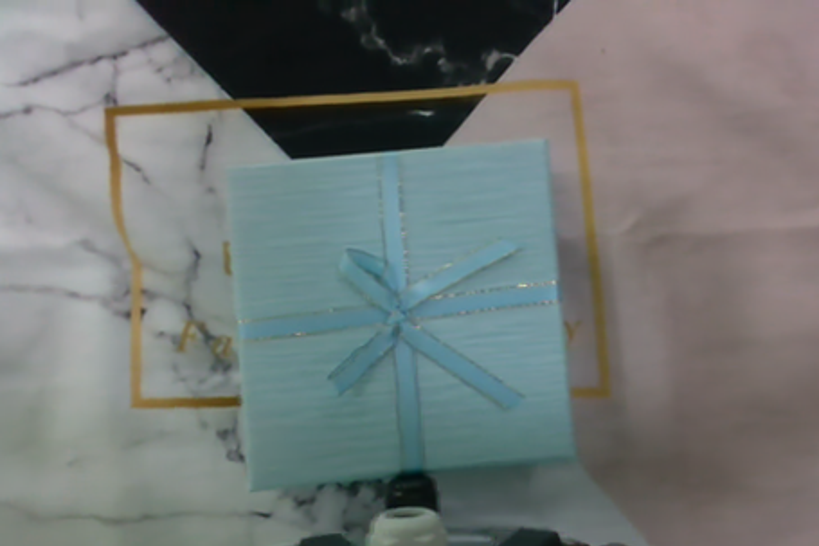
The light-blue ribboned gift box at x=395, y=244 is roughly 149 mm across.
